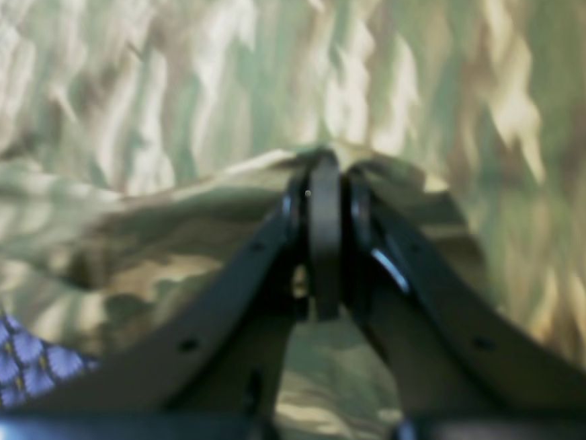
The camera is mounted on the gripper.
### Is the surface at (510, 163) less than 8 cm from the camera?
no

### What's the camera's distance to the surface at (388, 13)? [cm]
19.7

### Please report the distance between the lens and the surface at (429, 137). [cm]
18.0

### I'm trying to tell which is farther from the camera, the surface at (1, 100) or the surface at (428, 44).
surface at (1, 100)

